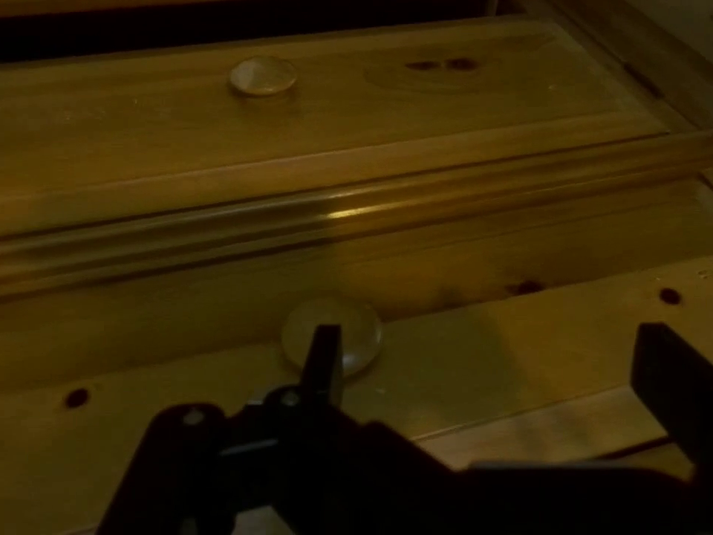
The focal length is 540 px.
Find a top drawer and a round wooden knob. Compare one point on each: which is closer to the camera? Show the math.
Top drawer: at (59, 143), depth ≈ 33.2 cm
Round wooden knob: at (264, 75), depth ≈ 37.1 cm
Comparison: 33.2 < 37.1
Answer: top drawer
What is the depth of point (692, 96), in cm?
42.3
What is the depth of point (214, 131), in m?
0.35
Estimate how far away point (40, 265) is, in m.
0.28
